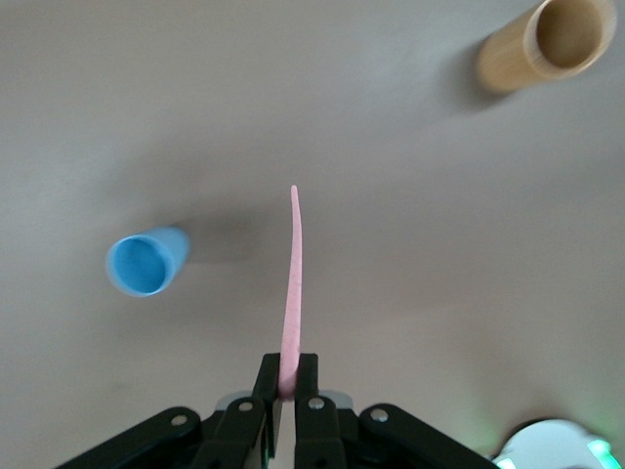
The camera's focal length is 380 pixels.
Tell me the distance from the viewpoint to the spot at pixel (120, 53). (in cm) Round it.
about 50 centimeters
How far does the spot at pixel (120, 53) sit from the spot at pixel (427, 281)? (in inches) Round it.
about 21 inches
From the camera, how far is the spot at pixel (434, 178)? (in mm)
about 539 millimeters
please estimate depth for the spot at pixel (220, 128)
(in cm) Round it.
about 53 centimeters
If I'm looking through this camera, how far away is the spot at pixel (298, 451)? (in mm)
about 88 millimeters
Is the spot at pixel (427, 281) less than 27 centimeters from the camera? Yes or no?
no
